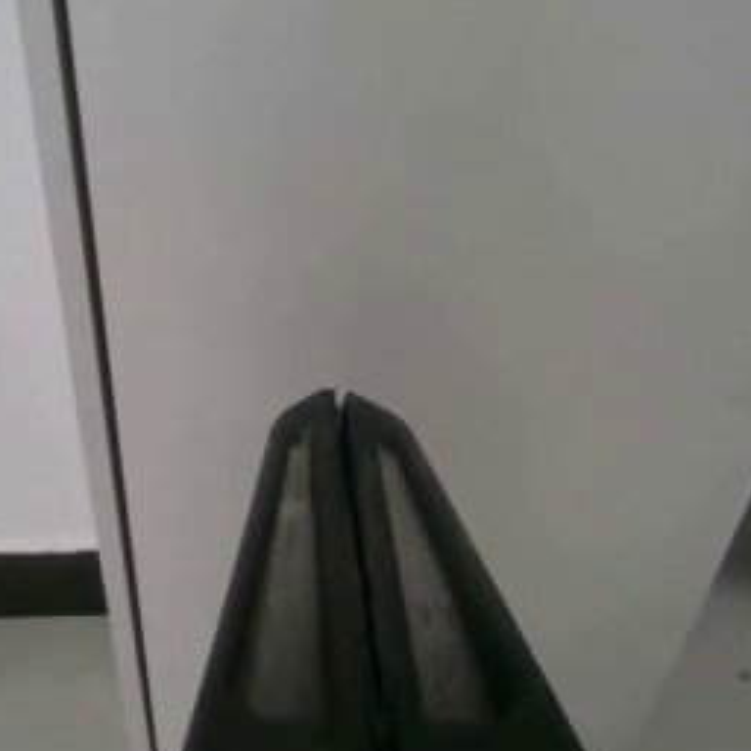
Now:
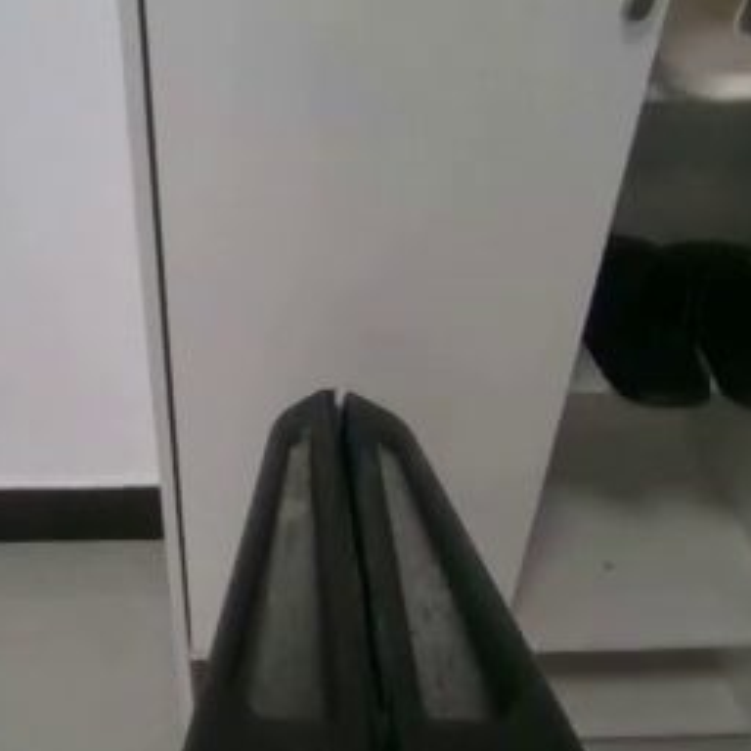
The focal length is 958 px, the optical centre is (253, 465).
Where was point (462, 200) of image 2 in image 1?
[628, 125]
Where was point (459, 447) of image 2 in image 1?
[577, 548]
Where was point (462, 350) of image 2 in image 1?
[598, 396]
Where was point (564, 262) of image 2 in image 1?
out of view
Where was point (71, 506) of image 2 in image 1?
[12, 577]
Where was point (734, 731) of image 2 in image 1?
out of view
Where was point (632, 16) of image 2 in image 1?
out of view
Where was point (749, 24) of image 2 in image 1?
out of view
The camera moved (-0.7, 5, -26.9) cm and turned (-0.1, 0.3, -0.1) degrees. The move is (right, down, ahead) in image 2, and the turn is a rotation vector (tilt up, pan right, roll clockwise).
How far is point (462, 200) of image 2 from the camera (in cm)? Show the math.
In image 1: (628, 125)
Lens distortion: small
With the camera's turn undone = (628, 125) rotated by (0.1, -0.3, 0.1) degrees = (623, 124)
Disparity in x = 623 - 462 = 161 px
Pixels from centre = 623 - 253 = 370 px
Depth = (focal length × move right - pixels from centre × move ahead) / disparity = (958 × (-0.7) - 370 × (-26.9)) / 161 = (-670.6 - (-9953)) / 161 = 9282.4 / 161 = 57.7 cm
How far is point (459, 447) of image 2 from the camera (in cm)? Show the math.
In image 1: (577, 548)
Lens distortion: small
With the camera's turn undone = (577, 548) rotated by (0.1, -0.3, 0.1) degrees = (571, 547)
Disparity in x = 571 - 459 = 112 px
Pixels from centre = 571 - 253 = 318 px
Depth = (focal length × move right - pixels from centre × move ahead) / disparity = (958 × (-0.7) - 318 × (-26.9)) / 112 = (-670.6 - (-8554.2)) / 112 = 7883.6 / 112 = 70.4 cm
